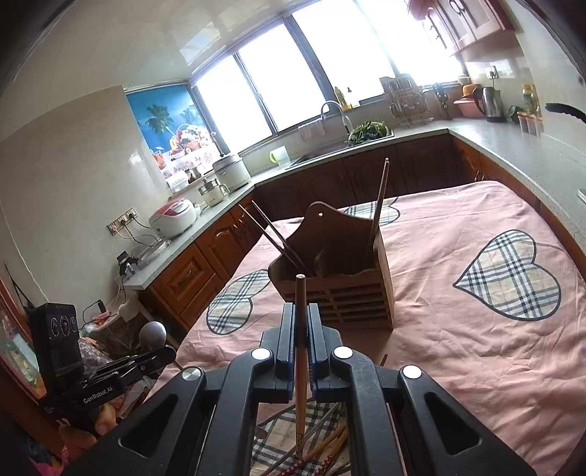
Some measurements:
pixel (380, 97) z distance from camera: 1.5 m
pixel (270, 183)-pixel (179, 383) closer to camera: pixel (179, 383)
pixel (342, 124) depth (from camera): 1.6 m
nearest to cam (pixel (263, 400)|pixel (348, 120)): pixel (263, 400)
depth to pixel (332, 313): 0.3 m
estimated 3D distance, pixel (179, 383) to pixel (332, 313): 0.3 m
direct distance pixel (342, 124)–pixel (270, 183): 0.8 m
